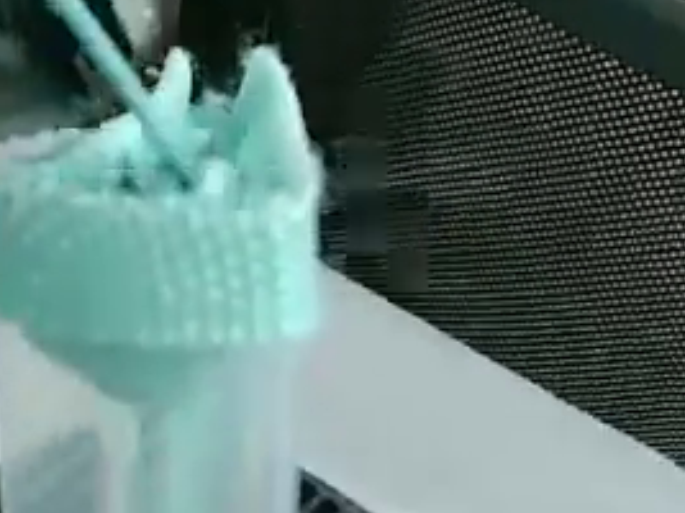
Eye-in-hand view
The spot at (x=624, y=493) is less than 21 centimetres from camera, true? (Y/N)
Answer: N
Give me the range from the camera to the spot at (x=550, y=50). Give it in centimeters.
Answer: 53.6
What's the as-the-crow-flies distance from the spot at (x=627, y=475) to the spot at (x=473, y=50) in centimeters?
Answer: 20.3
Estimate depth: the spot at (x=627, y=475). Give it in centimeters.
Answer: 47.9
